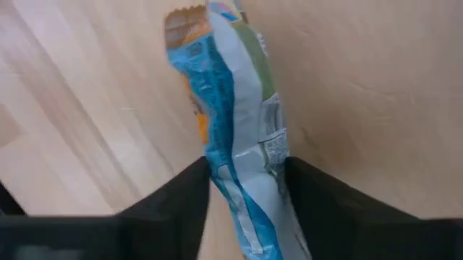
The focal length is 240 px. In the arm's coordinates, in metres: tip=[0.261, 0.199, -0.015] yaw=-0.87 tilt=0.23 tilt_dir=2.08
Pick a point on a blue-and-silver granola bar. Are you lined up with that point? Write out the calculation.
Blue-and-silver granola bar: pixel (242, 137)
Where the gripper would land: (253, 168)
Error right in the picture ≈ -0.001 m
Error up in the picture ≈ 0.023 m
Picture right, in the arm's axes = (cos(yaw), sin(yaw)) = (cos(-0.87), sin(-0.87)) = (0.645, -0.764)
Picture up, in the arm's axes = (-sin(yaw), cos(yaw)) = (0.764, 0.645)
Move = error right * picture right + error up * picture up = -0.001 * (0.645, -0.764) + 0.023 * (0.764, 0.645) = (0.017, 0.016) m
Target = tip + move = (0.261, 0.199) + (0.017, 0.016) = (0.278, 0.215) m
Length of the move = sqrt(0.017^2 + 0.016^2) = 0.023 m
Lined up (within 0.02 m)? 0.023 >= 0.02, so no
